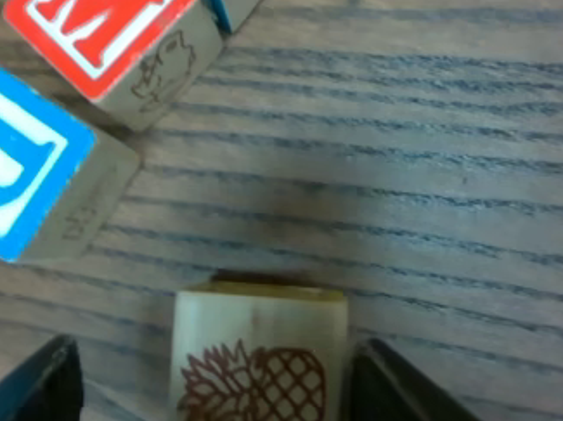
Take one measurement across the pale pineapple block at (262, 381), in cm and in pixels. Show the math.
True span ≈ 2.9 cm
Endpoints: (172, 375), (343, 387)
Apparent span = √((343 − 172)² + (387 − 375)²) = 171 px
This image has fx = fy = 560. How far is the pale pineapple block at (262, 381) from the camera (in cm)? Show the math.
Depth = focal length × true span / apparent span = 560 × 2.9 / 171 = 9.5 cm
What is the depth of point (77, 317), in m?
0.132
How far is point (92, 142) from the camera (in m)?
0.106
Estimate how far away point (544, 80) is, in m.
0.123
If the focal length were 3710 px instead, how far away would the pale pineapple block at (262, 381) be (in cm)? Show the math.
Depth = focal length × true span / apparent span = 3710 × 2.9 / 171 = 62.9 cm
